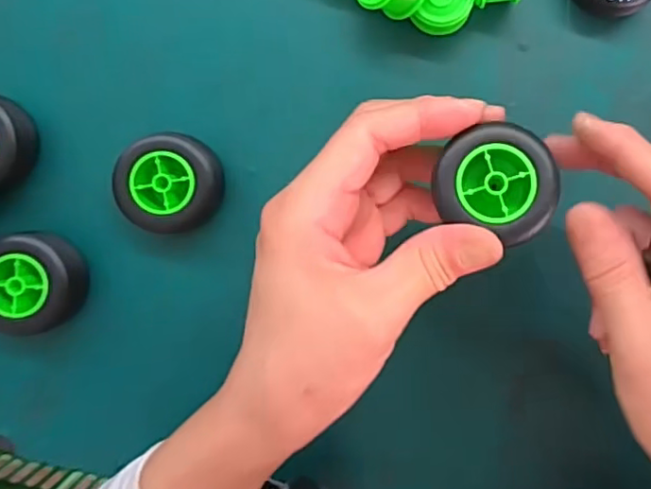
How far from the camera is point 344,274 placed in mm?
222

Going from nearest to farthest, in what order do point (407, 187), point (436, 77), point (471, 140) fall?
point (471, 140) → point (407, 187) → point (436, 77)

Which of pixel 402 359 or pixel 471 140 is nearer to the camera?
pixel 471 140

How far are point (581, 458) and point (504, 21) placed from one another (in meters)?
0.230

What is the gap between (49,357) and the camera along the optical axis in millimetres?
350

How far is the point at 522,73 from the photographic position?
0.306m

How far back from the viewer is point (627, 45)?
0.968ft

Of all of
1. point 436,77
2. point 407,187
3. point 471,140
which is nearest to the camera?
point 471,140

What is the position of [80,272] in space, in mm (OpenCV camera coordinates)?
(-120, 12, 341)

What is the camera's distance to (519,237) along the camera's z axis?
8.95 inches

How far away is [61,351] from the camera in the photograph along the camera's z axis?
35.0 cm

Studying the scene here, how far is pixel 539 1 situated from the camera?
0.973ft

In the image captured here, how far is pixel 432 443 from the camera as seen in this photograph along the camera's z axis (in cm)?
33.3

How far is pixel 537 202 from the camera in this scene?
22.4 centimetres

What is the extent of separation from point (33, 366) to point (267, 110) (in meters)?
0.177

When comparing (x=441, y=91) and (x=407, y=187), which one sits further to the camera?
(x=441, y=91)

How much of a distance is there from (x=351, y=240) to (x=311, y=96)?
4.05 inches

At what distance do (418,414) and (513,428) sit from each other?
5.1 centimetres

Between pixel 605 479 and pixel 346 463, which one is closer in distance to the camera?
pixel 605 479

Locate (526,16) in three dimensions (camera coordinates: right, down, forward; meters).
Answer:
(0.108, -0.121, 0.298)

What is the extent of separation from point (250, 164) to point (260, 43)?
0.064 m

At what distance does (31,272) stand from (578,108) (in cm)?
29.0

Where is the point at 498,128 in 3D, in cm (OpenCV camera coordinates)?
(6.8, -4.6, 22.5)
